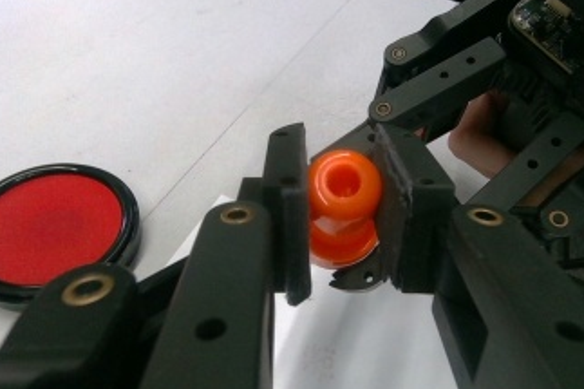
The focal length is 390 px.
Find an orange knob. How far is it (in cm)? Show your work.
Location: (342, 178)
Opposite edges: (345, 151), (345, 265)
Size in pixels = 265 - 151 = 114 px
Actual size ≈ 2.9 cm
Depth = focal length × actual size / size in pixels = 390 × 2.9 / 114 = 9.9 cm
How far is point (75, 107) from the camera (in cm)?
22.3
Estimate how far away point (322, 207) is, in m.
0.097
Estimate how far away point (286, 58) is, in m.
0.292
